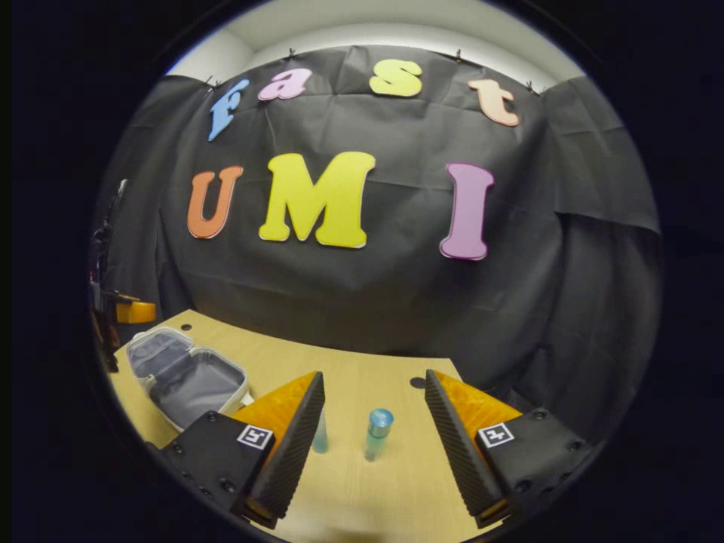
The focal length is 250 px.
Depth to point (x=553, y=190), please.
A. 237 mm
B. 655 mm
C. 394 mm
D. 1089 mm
B. 655 mm
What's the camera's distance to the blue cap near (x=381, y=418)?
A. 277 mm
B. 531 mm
A. 277 mm
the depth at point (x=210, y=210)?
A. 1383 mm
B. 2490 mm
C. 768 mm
C. 768 mm
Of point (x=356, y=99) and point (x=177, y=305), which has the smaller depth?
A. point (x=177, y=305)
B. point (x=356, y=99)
B. point (x=356, y=99)
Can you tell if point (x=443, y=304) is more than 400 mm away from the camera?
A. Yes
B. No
A. Yes
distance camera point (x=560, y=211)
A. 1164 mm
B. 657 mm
B. 657 mm
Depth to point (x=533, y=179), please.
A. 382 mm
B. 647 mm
B. 647 mm
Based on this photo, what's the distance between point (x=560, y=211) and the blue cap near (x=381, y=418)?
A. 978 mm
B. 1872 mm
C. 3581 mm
A. 978 mm
